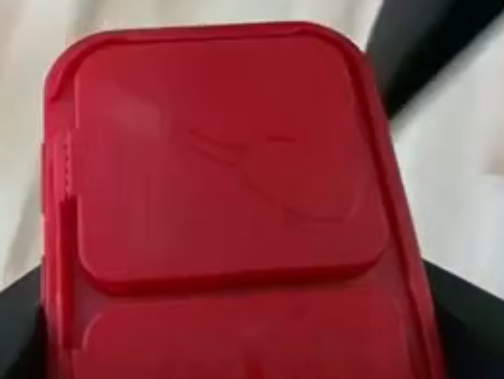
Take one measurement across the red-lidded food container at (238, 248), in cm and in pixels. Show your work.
Physical size: about 4.6 cm
Opposite edges: (43, 260), (420, 260)
Size in pixels = 420 - 43 = 377 px
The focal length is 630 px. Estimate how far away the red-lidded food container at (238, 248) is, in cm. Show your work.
Depth = focal length * physical size / size in pixels = 630 * 4.6 / 377 = 7.7 cm
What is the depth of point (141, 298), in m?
0.072
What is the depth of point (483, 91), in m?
0.376
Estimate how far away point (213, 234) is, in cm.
7.4
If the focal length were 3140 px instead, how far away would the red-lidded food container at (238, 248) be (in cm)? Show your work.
Depth = focal length * physical size / size in pixels = 3140 * 4.6 / 377 = 38.3 cm
